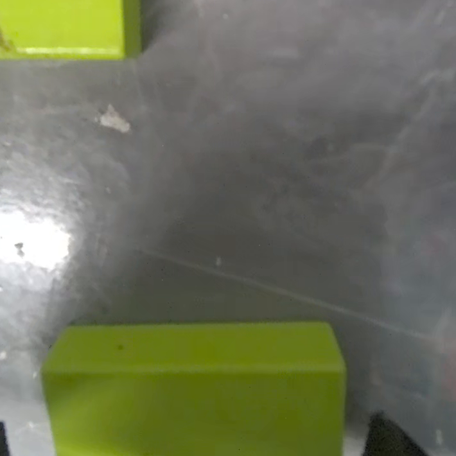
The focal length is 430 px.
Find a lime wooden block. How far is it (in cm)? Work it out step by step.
Position in the image: (181, 406)
Opposite edges: (48, 407), (343, 407)
Size in pixels = 343 - 48 = 295 px
Actual size ≈ 5.8 cm
Distance = focal length * actual size / size in pixels = 430 * 5.8 / 295 = 8.5 cm
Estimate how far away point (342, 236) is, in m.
0.09
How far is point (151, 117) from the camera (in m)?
0.09
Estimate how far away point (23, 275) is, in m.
0.10
